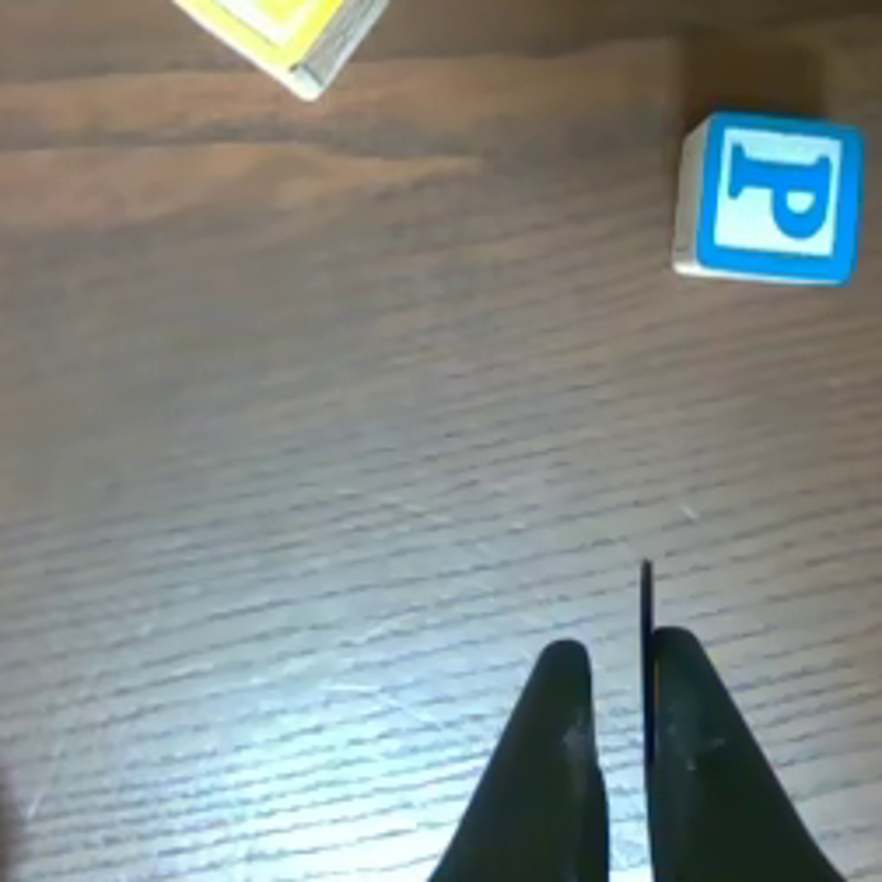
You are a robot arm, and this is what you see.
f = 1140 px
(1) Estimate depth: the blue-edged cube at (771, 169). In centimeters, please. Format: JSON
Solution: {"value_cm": 20.9}
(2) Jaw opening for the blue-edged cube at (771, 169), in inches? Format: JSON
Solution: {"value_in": 1.3}
